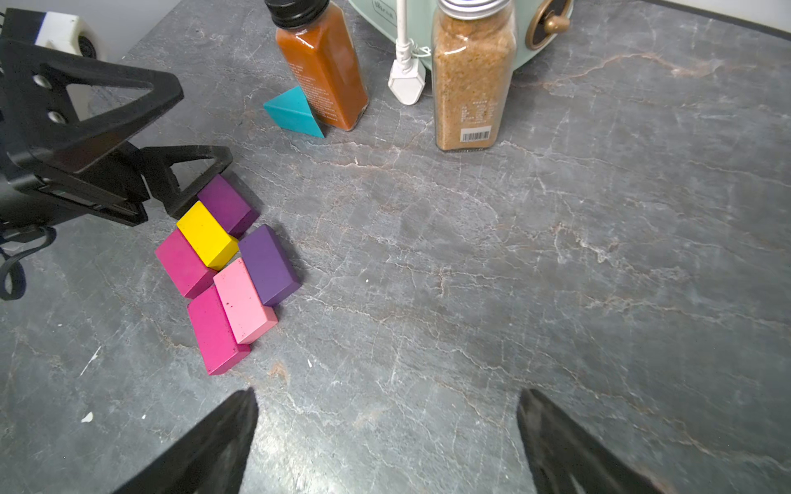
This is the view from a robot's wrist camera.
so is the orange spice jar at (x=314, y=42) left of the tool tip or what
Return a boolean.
True
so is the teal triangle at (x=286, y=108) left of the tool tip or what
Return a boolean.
True
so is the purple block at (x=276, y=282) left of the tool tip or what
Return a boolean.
True
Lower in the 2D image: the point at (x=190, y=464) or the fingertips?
The point at (x=190, y=464) is lower in the 2D image.
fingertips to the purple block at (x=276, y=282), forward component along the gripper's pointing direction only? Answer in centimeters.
12.1 centimeters forward.
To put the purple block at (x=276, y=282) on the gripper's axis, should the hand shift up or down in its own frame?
In gripper coordinates, the vertical direction toward the purple block at (x=276, y=282) is down.
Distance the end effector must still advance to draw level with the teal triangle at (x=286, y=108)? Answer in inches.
8.5 inches along the approach axis.
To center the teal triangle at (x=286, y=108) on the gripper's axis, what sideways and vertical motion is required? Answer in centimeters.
Move the gripper 9.4 centimeters left and 7.9 centimeters up.
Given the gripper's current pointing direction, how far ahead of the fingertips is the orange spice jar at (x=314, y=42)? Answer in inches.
The orange spice jar at (x=314, y=42): 6.6 inches.
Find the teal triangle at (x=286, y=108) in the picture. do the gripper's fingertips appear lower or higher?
In the picture, the gripper's fingertips appear lower than the teal triangle at (x=286, y=108).
